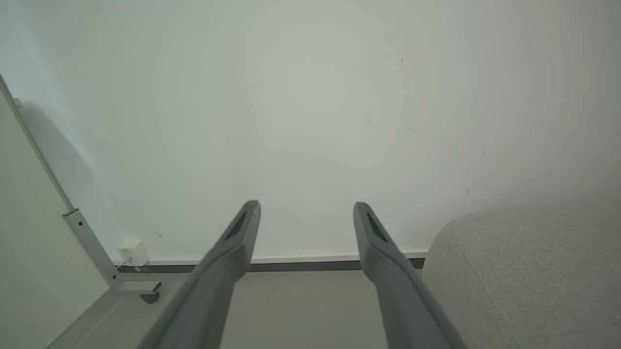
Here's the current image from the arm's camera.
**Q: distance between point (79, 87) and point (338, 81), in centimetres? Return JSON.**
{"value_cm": 76.1}

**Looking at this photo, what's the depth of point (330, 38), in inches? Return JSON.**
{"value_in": 20.2}

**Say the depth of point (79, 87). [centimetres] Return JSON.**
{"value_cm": 67.6}

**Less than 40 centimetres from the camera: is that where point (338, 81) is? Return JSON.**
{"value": false}

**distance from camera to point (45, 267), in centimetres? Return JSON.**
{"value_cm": 63.4}

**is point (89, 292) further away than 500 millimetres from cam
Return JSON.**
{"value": true}

